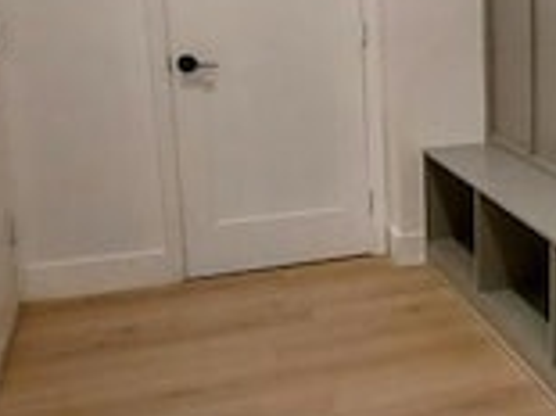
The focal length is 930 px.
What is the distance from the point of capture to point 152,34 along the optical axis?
412 centimetres

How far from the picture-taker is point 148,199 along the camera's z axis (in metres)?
4.30

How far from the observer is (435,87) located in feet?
13.4

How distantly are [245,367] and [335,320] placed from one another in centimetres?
45

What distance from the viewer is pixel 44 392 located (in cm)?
347

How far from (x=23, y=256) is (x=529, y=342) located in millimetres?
2101

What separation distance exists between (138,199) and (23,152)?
0.45m

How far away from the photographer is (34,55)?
4089 mm

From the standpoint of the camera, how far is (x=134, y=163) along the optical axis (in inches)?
167

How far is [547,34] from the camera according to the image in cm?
337

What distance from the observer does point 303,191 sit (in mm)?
4368

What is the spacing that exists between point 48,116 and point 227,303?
1.00 metres

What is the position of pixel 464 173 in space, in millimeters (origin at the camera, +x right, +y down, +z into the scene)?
(721, -127, 3651)

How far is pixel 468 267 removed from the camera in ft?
12.7

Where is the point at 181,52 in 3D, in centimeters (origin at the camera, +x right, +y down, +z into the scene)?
(-35, -65, 415)

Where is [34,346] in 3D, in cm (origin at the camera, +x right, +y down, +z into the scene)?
(-77, 47, 387)
